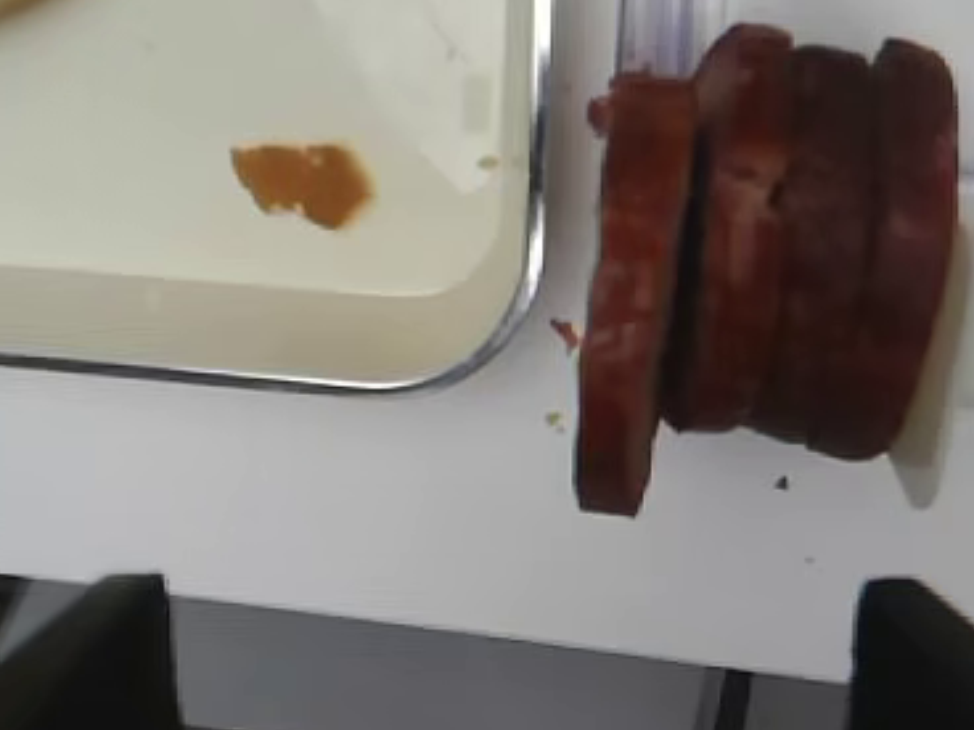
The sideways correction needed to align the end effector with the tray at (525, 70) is 0.3 cm to the right.
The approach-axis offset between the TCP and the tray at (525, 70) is 12.4 cm.
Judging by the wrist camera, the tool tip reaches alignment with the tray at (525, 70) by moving up.
